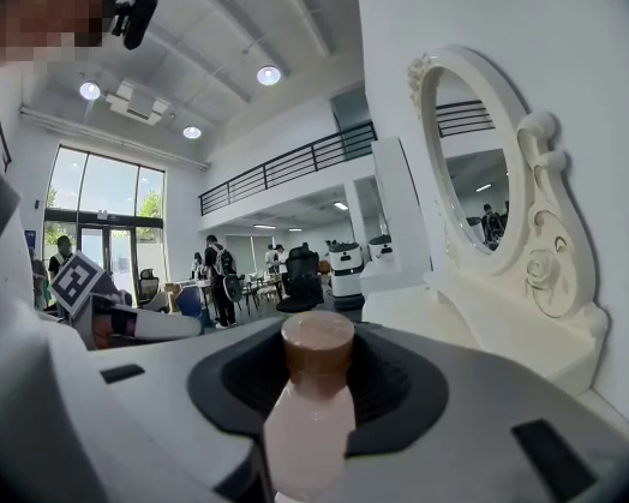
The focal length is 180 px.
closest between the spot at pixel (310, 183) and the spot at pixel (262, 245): the spot at pixel (310, 183)
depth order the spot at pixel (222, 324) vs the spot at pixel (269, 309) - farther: the spot at pixel (269, 309)
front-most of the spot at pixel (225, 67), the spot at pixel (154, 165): the spot at pixel (225, 67)
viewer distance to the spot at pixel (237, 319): 322 cm
